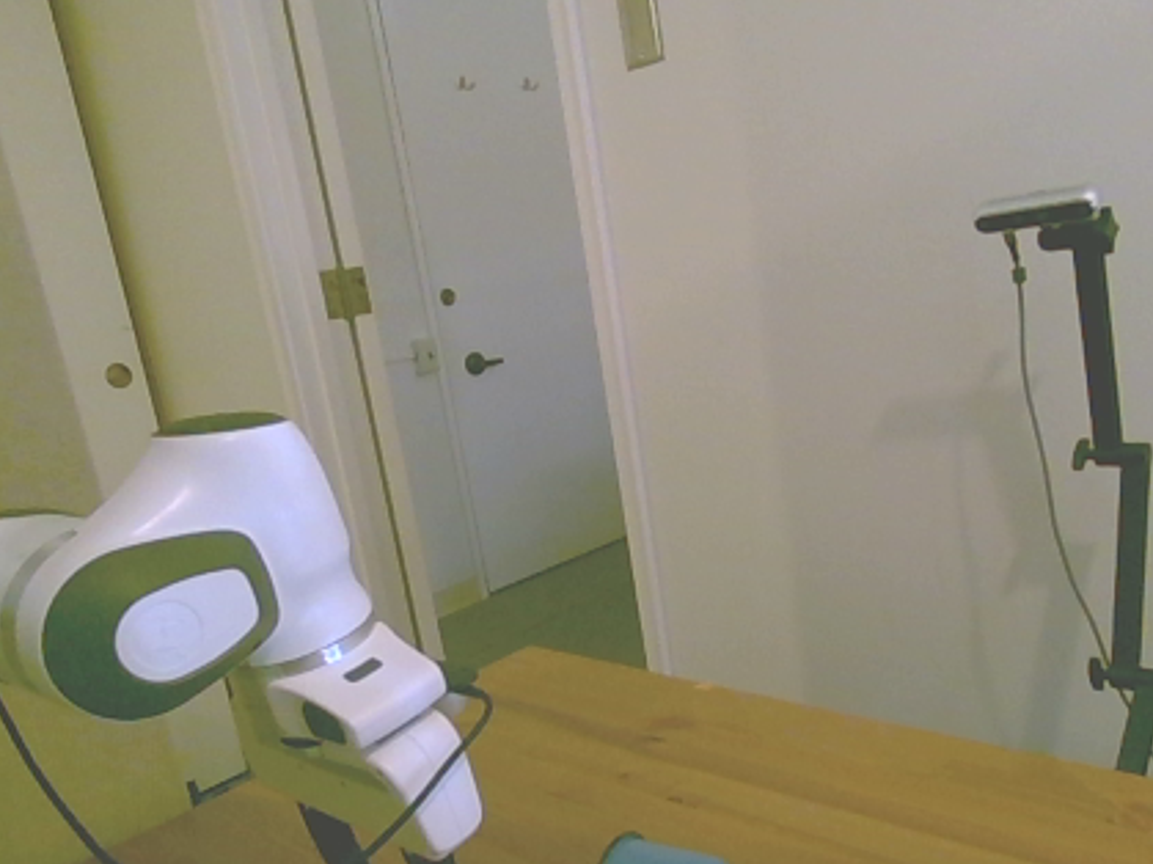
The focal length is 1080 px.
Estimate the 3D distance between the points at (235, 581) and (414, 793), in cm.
14.8
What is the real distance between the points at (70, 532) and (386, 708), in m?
0.182
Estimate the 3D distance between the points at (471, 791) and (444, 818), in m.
0.022
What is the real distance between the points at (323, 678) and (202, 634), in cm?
8.4
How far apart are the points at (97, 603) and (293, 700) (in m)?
0.125
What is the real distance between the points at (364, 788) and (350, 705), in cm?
7.1
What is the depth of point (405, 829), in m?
0.613
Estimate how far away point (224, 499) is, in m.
0.554
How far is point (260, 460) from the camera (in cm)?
56.6
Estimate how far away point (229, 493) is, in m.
0.556
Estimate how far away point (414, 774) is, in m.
0.587
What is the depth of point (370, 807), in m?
0.631
